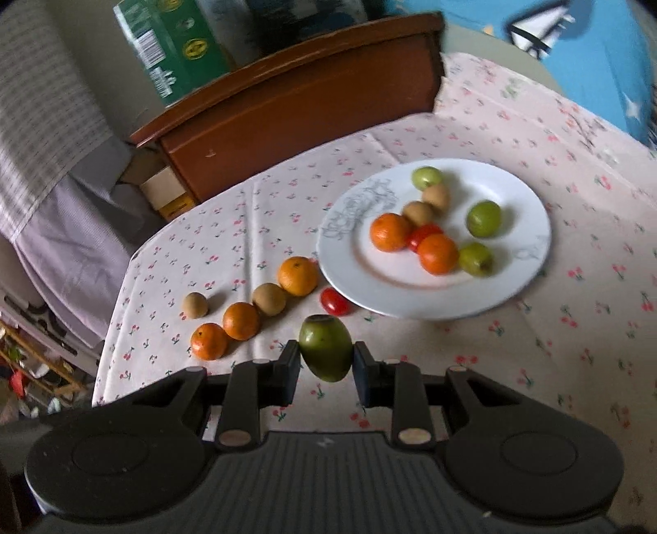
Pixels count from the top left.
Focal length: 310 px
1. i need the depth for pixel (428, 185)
0.273 m
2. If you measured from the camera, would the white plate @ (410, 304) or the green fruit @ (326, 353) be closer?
the green fruit
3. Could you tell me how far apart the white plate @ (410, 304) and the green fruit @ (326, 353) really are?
0.091 m
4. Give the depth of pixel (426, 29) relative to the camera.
0.313 m
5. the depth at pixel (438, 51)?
0.351 m
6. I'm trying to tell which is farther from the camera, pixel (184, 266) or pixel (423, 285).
pixel (184, 266)
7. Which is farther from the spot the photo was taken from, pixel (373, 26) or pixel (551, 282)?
pixel (373, 26)
